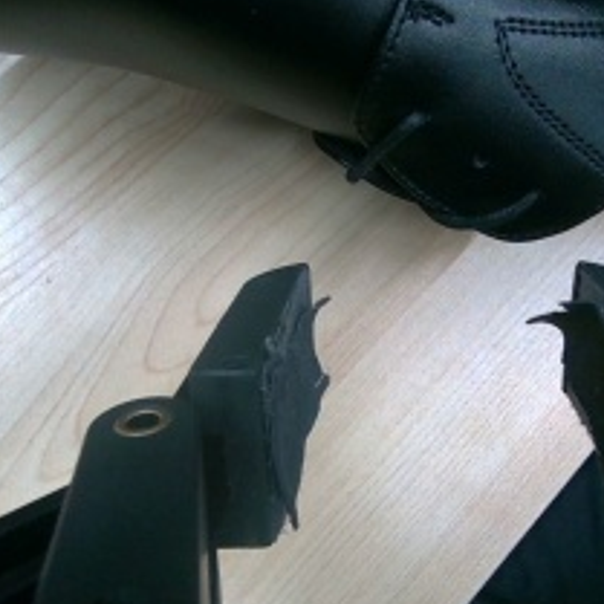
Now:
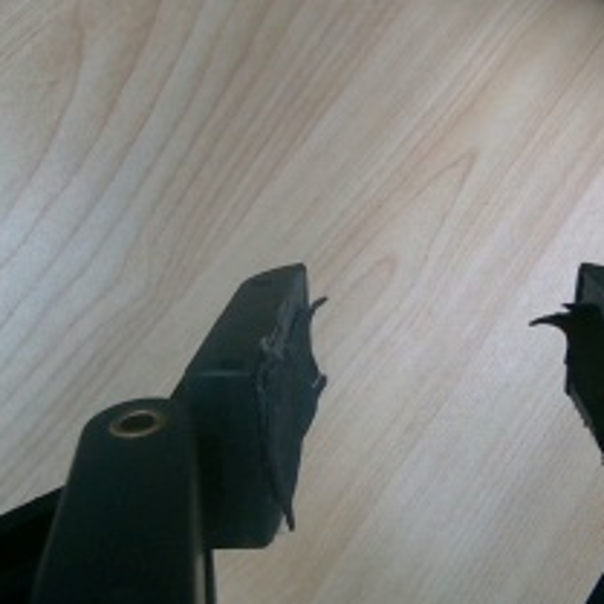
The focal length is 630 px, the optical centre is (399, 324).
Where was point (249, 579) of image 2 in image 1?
hidden
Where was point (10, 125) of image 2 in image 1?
out of view
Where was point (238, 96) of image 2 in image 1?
out of view
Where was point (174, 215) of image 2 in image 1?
hidden
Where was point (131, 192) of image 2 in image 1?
hidden
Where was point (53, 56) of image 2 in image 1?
out of view
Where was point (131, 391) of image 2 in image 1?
[153, 196]
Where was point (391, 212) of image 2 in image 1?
hidden
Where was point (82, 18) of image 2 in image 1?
out of view
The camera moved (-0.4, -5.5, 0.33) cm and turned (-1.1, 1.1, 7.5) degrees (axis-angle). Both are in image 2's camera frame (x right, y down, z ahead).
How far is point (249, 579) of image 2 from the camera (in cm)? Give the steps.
In image 1: hidden, so can't triangulate
Depth ≈ 19.9 cm
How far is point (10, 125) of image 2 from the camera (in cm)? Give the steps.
In image 1: out of view, so can't triangulate
Depth ≈ 19.4 cm
